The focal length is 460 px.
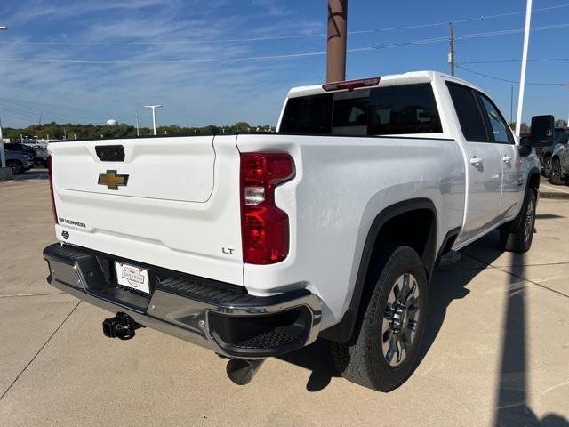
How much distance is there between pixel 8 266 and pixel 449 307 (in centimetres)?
512

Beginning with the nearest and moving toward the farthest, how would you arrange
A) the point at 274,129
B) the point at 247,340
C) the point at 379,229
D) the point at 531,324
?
the point at 247,340
the point at 379,229
the point at 531,324
the point at 274,129

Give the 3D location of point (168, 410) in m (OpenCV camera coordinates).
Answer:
(-0.67, 1.14, 2.66)

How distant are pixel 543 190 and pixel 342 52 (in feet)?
28.1

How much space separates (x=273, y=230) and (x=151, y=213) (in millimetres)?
768

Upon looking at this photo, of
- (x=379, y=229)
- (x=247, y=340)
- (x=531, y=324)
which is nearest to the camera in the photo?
(x=247, y=340)

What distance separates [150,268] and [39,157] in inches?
1206

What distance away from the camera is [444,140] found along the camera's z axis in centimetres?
327

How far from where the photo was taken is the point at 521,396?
271 cm

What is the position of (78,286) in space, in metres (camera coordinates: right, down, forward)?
(-1.22, 0.43, 2.73)

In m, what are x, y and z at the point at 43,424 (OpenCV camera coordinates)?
(-1.35, 1.18, 2.56)

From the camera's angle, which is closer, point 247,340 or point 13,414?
point 247,340

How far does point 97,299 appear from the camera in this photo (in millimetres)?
2590

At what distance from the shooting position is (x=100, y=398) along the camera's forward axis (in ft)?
9.12

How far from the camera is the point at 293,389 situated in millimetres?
2857

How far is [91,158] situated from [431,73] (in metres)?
2.62

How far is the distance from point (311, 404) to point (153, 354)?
128 centimetres

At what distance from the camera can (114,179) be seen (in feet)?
8.22

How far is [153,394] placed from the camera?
2826 mm

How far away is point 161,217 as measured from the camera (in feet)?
7.54

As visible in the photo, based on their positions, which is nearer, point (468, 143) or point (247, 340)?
point (247, 340)

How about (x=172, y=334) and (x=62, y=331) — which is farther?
(x=62, y=331)

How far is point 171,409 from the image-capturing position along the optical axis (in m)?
2.67
